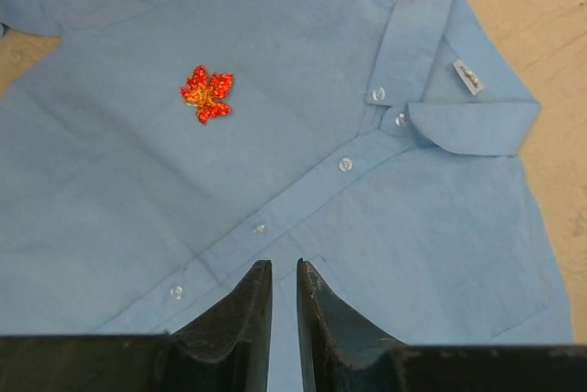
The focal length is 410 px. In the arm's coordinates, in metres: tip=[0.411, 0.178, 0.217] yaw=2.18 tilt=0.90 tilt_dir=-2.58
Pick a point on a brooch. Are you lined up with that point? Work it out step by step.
Brooch: at (202, 91)
Going straight down, the gripper lands at: (273, 248)
Offset right in the image: about -0.059 m
Offset up in the image: about 0.132 m
Image right, in the arm's axes = (cos(yaw), sin(yaw)) = (cos(2.18), sin(2.18)) = (-0.572, 0.820)
Image up, in the arm's axes = (-sin(yaw), cos(yaw)) = (-0.820, -0.572)
Move = offset right * image right + offset up * image up = -0.059 * (-0.572, 0.820) + 0.132 * (-0.820, -0.572) = (-0.074, -0.124) m
Goal = tip + move = (0.411, 0.178) + (-0.074, -0.124) = (0.337, 0.054) m
Distance to move = sqrt((-0.074)^2 + (-0.124)^2) = 0.144 m
Lined up (within 0.02 m)? 0.144 >= 0.02, so no
